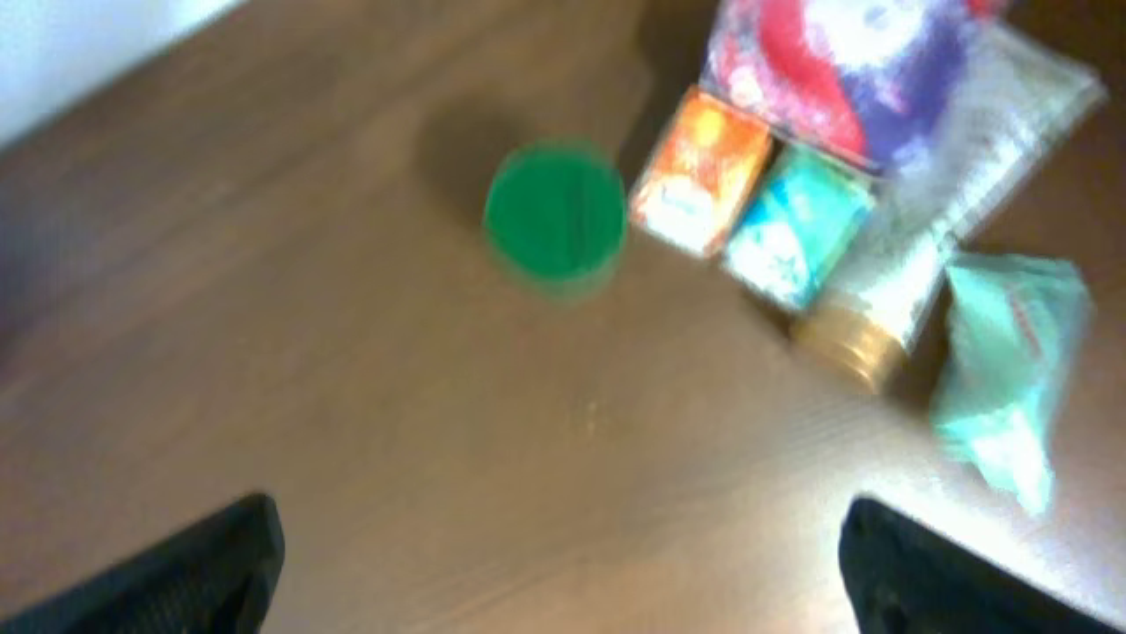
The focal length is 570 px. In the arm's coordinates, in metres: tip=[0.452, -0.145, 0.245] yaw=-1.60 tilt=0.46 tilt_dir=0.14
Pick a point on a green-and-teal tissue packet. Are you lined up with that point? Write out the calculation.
Green-and-teal tissue packet: at (1023, 300)
Going straight down, the gripper lands at: (593, 382)
Error right in the picture ≈ 0.226 m
Error up in the picture ≈ 0.049 m
Picture right, in the arm's axes = (cos(yaw), sin(yaw)) = (cos(-1.60), sin(-1.60)) = (-0.029, -1.000)
Picture up, in the arm's axes = (-sin(yaw), cos(yaw)) = (1.000, -0.029)
Move = error right × picture right + error up × picture up = 0.226 × (-0.029, -1.000) + 0.049 × (1.000, -0.029) = (0.042, -0.227) m
Target = tip + move = (0.452, -0.145) + (0.042, -0.227) = (0.494, -0.372) m
Distance to move = √(0.042² + (-0.227)²) = 0.231 m
Lined up (within 0.02 m)? 0.231 ≥ 0.02, so no
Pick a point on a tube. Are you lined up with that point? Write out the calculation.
Tube: at (1026, 95)
Going straight down, the gripper lands at: (593, 382)
Error right in the picture ≈ 0.227 m
Error up in the picture ≈ 0.155 m
Picture right, in the arm's axes = (cos(yaw), sin(yaw)) = (cos(-1.60), sin(-1.60)) = (-0.029, -1.000)
Picture up, in the arm's axes = (-sin(yaw), cos(yaw)) = (1.000, -0.029)
Move = error right × picture right + error up × picture up = 0.227 × (-0.029, -1.000) + 0.155 × (1.000, -0.029) = (0.148, -0.231) m
Target = tip + move = (0.452, -0.145) + (0.148, -0.231) = (0.600, -0.376) m
Distance to move = √(0.148² + (-0.231)²) = 0.274 m
Lined up (within 0.02 m)? 0.274 ≥ 0.02, so no
